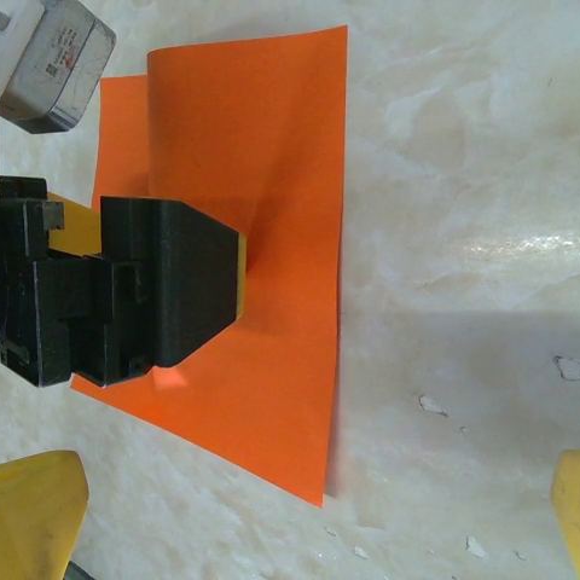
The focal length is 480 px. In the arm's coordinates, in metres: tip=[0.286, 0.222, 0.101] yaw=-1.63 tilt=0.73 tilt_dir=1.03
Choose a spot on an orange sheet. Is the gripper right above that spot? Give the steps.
Orange sheet: pixel (228, 129)
Going straight down, the gripper lands at: (482, 369)
Error right in the picture ≈ -0.121 m
Error up in the picture ≈ 0.095 m
Picture right, in the arm's axes = (cos(yaw), sin(yaw)) = (cos(-1.63), sin(-1.63)) = (-0.059, -0.998)
Picture up, in the arm's axes = (-sin(yaw), cos(yaw)) = (0.998, -0.059)
Move = error right × picture right + error up × picture up = -0.121 × (-0.059, -0.998) + 0.095 × (0.998, -0.059) = (0.102, 0.115) m
Goal = tip + move = (0.286, 0.222) + (0.102, 0.115) = (0.388, 0.337) m
Distance to move = √(0.102² + 0.115²) = 0.154 m
Lined up (within 0.02 m)? 0.154 ≥ 0.02, so no
